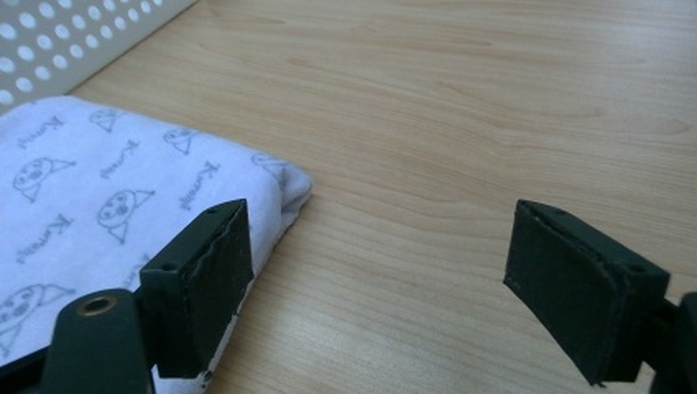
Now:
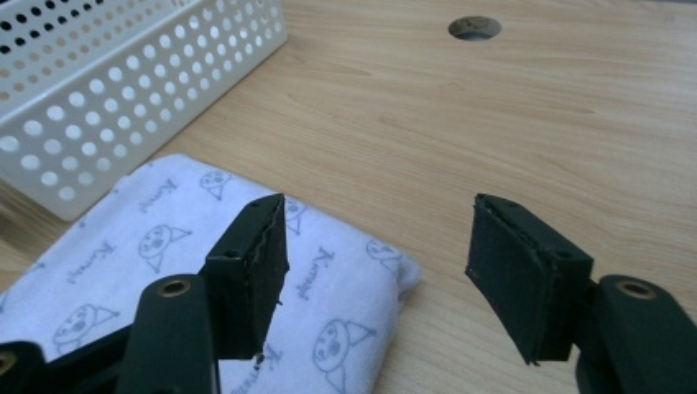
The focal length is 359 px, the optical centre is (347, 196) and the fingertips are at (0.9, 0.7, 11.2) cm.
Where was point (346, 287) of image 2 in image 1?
[227, 191]
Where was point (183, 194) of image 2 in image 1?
[69, 129]
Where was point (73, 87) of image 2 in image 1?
out of view
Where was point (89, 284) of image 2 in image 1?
out of view
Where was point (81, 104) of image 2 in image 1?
out of view
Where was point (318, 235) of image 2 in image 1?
[205, 152]
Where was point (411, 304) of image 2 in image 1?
[305, 217]
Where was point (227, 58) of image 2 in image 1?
[132, 7]
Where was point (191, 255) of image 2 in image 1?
[73, 182]
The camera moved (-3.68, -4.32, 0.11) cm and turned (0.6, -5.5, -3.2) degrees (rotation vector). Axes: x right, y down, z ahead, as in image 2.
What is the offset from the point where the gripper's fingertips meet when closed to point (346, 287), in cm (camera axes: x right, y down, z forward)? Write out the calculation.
Same point in image 1: (227, 191)
Lens distortion: small
With the camera's turn undone = (227, 191) rotated by (-0.6, 5.5, 3.2) degrees = (265, 189)
Parallax in y = 189 - 287 = -98 px
Pixels from centre = 189 - 196 = -7 px
Depth = (focal length * move down - pixels from centre * move ahead) / parallax = (359 * (-4.32) - (-7) * 0.11) / (-98) = (-1550.88 - (-0.77)) / (-98) = -1550.11 / (-98) = 15.8 cm
Right of the camera = (x - centre x) * depth / focal length = (346 - 347) * 15.8 / 359 = 0.0 cm
Down from the camera = (y - centre y) * depth / focal length = (287 - 196) * 15.8 / 359 = 4.0 cm
From the fingertips = (right, down, depth) - fingertips = (0.0, 4.0, 15.8) - (0.9, 0.7, 11.2) = (-0.9, 3.3, 4.6) cm
Between the fingers? no
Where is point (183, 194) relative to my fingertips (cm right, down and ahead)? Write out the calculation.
Same point in image 1: (69, 129)
Lens distortion: small
With the camera's turn undone = (69, 129) rotated by (-0.6, 5.5, 3.2) degrees = (125, 124)
Parallax in y = 124 - 194 = -70 px
Pixels from centre = 124 - 196 = -72 px
Depth = (focal length * move down - pixels from centre * move ahead) / parallax = (359 * (-4.32) - (-72) * 0.11) / (-70) = (-1550.88 - (-7.92)) / (-70) = -1542.96 / (-70) = 22.0 cm
Right of the camera: about -10.2 cm
Down from the camera: about -0.1 cm
From the fingertips = (right, down, depth) - fingertips = (-10.2, -0.1, 22.0) - (0.9, 0.7, 11.2) = (-11.1, -0.8, 10.8) cm
Between the fingers? no
